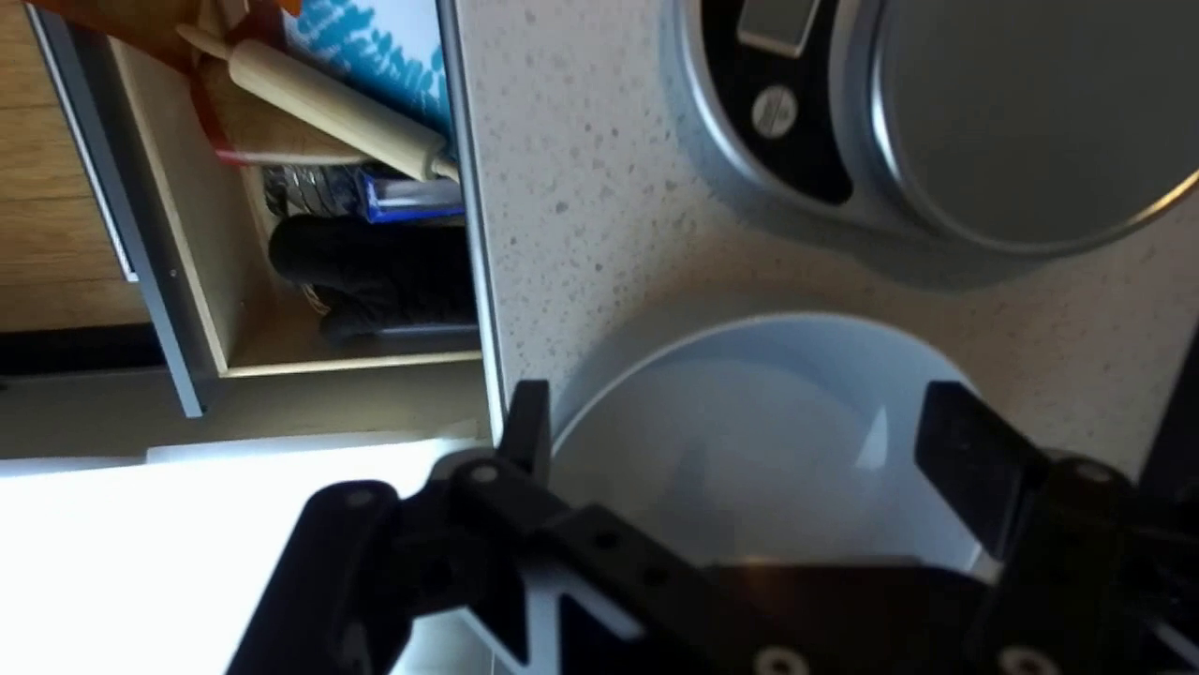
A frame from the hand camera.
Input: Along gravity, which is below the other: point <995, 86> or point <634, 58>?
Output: point <634, 58>
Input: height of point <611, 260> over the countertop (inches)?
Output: 0.0
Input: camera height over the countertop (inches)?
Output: 10.2
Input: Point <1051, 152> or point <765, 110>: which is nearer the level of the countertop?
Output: point <765, 110>
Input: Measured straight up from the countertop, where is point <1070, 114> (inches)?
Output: 1.6
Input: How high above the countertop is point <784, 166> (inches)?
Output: 0.8
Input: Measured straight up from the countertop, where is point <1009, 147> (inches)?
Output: 1.6
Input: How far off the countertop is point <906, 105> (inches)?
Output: 1.6
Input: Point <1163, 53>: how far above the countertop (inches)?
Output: 1.5
